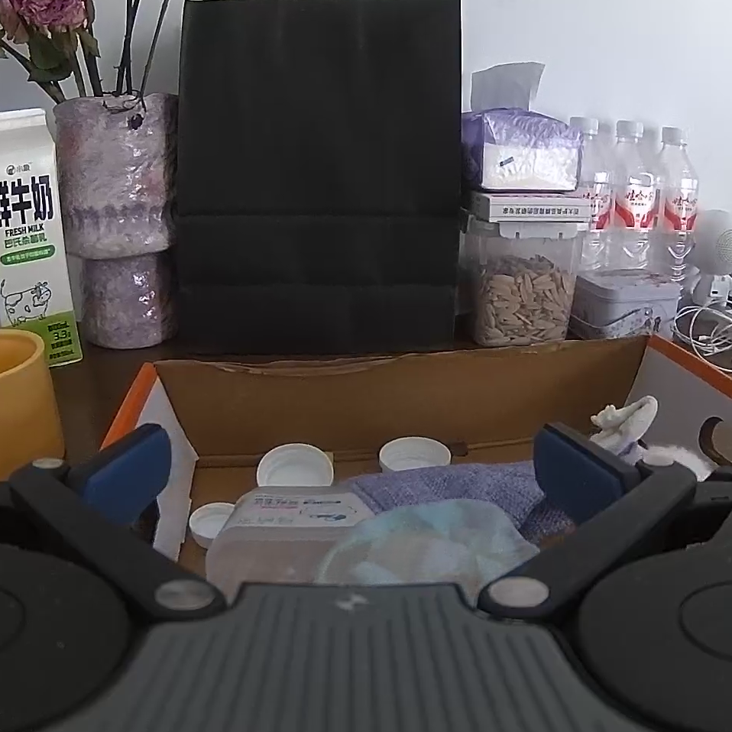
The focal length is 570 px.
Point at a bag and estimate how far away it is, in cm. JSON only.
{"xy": [320, 158], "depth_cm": 48.6}
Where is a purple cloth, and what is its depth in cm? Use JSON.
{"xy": [507, 486], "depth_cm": 18.2}
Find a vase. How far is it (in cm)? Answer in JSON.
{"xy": [112, 141], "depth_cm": 45.5}
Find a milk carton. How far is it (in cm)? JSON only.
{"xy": [19, 183], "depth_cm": 41.6}
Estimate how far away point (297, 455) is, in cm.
29.8
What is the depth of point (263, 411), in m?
0.32
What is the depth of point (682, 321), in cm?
55.6
